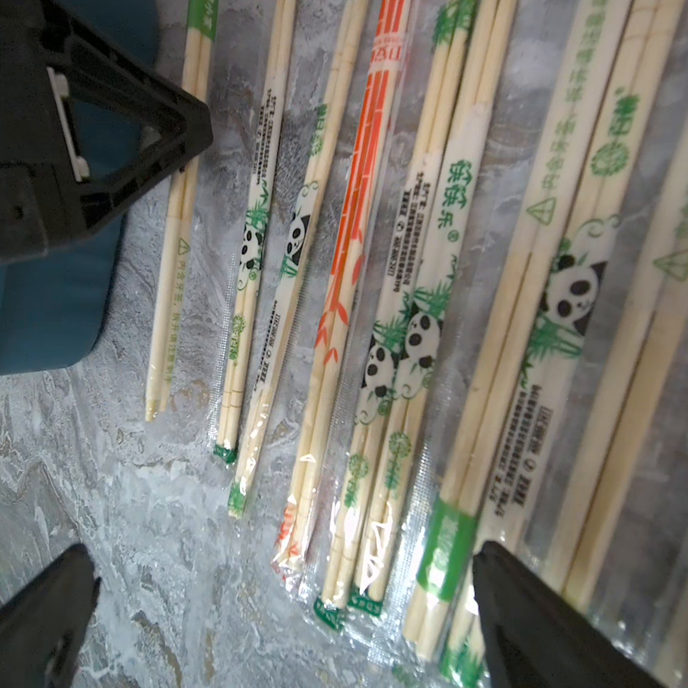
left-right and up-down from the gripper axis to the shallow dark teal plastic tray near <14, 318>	Left 138 mm, up 9 mm
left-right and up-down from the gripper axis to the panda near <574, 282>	Right 75 mm, up 53 mm
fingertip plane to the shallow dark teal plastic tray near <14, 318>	118 mm
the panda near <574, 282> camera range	107 mm
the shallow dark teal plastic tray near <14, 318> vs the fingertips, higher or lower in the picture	Higher
